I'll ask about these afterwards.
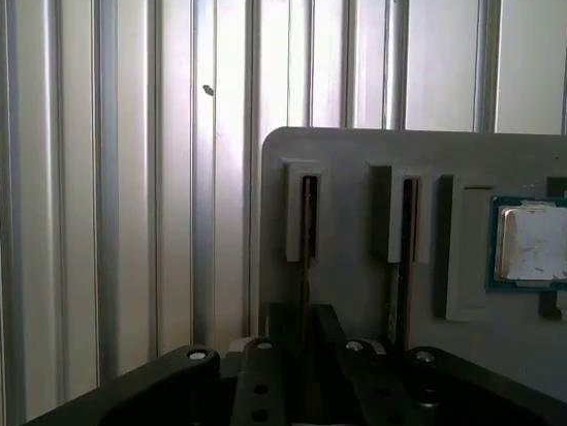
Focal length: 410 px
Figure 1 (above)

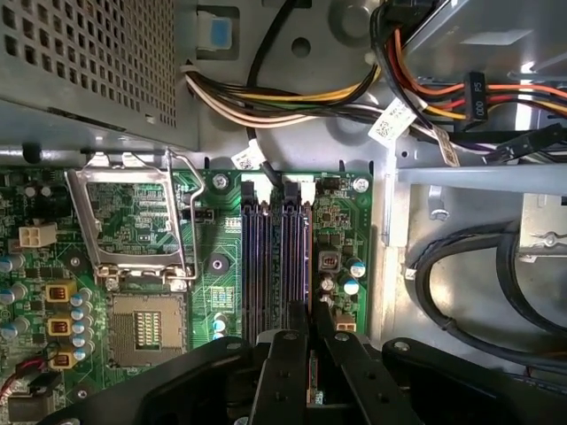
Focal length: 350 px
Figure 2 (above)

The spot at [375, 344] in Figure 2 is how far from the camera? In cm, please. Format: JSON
{"answer_cm": 20.4}

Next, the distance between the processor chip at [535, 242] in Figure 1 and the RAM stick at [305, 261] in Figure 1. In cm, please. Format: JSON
{"answer_cm": 9.1}

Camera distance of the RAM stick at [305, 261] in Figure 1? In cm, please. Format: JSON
{"answer_cm": 15.1}

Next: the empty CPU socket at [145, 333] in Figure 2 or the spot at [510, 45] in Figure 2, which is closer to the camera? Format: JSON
{"answer": "spot at [510, 45] in Figure 2"}

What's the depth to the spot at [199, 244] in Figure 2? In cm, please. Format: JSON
{"answer_cm": 18.3}

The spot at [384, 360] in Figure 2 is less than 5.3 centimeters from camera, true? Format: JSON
{"answer": false}

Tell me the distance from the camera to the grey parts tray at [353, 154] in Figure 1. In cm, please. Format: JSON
{"answer_cm": 16.4}

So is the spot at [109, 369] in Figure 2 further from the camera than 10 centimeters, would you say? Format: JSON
{"answer": true}

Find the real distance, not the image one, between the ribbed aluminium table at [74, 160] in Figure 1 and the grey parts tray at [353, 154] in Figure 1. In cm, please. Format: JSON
{"answer_cm": 11.3}

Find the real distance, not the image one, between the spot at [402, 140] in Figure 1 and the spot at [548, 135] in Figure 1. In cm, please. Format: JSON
{"answer_cm": 6.2}

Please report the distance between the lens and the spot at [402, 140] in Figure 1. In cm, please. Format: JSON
{"answer_cm": 16.5}

